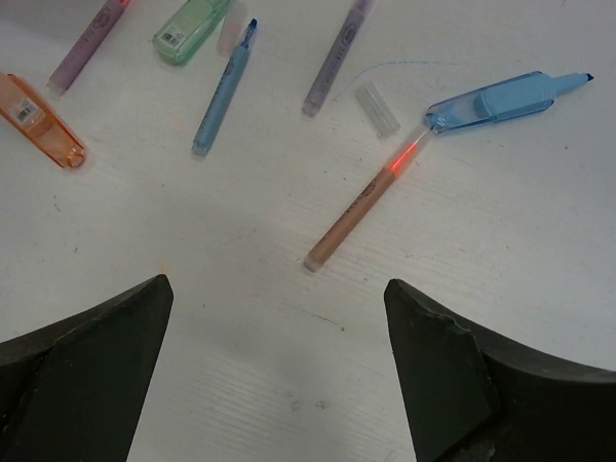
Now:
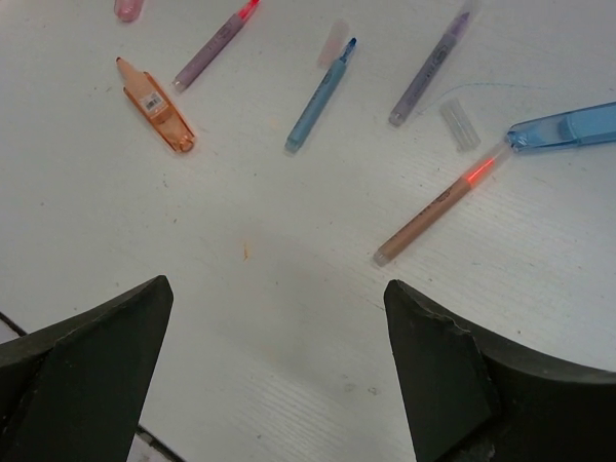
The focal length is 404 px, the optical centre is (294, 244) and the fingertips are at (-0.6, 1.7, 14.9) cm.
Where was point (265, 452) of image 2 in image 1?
out of view
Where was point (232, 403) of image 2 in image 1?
[173, 445]
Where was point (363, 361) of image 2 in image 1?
[308, 376]
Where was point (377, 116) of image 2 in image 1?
[289, 106]
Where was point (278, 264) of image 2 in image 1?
[202, 284]
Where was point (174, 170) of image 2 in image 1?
[66, 190]
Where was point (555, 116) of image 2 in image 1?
[470, 93]
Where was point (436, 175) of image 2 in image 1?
[359, 165]
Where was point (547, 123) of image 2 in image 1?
[463, 101]
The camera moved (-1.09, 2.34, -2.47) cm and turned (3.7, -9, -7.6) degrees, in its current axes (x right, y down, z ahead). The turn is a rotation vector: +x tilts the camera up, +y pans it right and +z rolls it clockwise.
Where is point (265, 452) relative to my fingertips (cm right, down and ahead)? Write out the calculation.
In image 1: out of view, so can't triangulate
Estimated depth ≈ 26.3 cm
Right of the camera ≈ -1.9 cm
Down from the camera ≈ 13.7 cm
Offset = (right, down, depth) - fingertips = (-1.9, 13.7, 26.3) - (-0.6, 1.7, 14.9) = (-1.3, 12.0, 11.4) cm
Would the fingertips close on that exact spot? no
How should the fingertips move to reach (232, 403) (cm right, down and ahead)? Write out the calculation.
In image 1: (173, 445)
Lens distortion: small
Without the rotation = (173, 445) rotated by (-3.7, 9, 7.6) degrees = (210, 456)
Shift in y = 456 - 403 = 53 px
Pixels from centre = 456 - 244 = 212 px
Depth = (focal length × move down - pixels from centre × move ahead) / shift = (404 × 2.34 - 212 × (-2.47)) / 53 = (945.36 - (-523.64)) / 53 = 1469 / 53 = 27.7 cm
Right of the camera = (x - centre x) × depth / focal length = (232 - 294) × 27.7 / 404 = -4.3 cm
Down from the camera = (y - centre y) × depth / focal length = (403 - 244) × 27.7 / 404 = 10.9 cm
Offset = (right, down, depth) - fingertips = (-4.3, 10.9, 27.7) - (-0.6, 1.7, 14.9) = (-3.7, 9.2, 12.8) cm
Would the fingertips close on that exact spot? no
